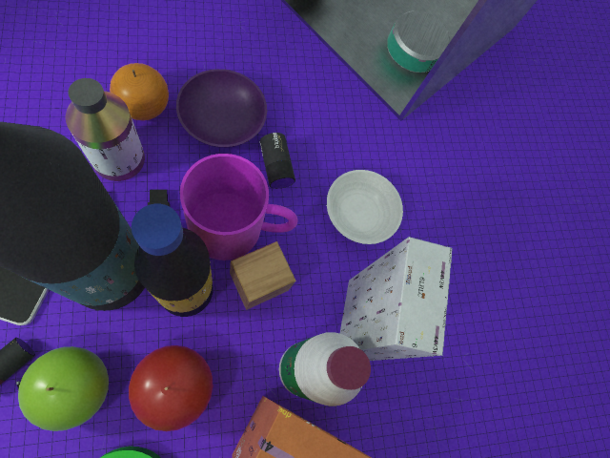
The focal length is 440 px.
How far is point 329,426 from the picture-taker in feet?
1.56

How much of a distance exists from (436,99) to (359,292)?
0.34 metres

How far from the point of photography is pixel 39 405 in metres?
0.38

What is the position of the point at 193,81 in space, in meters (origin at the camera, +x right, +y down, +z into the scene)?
(-0.140, -0.184, 0.546)

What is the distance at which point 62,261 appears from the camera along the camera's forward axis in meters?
0.29

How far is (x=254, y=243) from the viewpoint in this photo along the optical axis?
1.691 feet

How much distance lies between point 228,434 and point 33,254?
291mm

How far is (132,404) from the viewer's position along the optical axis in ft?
1.31

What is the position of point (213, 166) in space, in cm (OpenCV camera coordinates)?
(-9.6, -6.5, 45.6)

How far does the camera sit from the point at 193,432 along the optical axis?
1.475ft

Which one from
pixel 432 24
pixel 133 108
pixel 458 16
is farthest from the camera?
pixel 458 16

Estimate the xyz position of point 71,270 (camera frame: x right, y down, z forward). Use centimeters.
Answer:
(-16.5, 2.9, 30.9)

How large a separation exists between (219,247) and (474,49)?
428 millimetres

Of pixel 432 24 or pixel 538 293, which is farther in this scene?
pixel 432 24

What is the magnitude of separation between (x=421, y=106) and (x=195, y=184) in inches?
13.84

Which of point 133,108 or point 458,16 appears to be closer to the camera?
point 133,108

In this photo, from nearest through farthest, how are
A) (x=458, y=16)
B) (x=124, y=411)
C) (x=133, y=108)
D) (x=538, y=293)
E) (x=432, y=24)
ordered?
(x=124, y=411), (x=133, y=108), (x=538, y=293), (x=432, y=24), (x=458, y=16)

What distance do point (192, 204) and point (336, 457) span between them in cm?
30.4

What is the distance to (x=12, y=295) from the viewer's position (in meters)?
0.45

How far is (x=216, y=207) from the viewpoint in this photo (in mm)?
523

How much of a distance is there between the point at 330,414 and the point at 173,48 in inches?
19.72

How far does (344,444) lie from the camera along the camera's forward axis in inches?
12.56
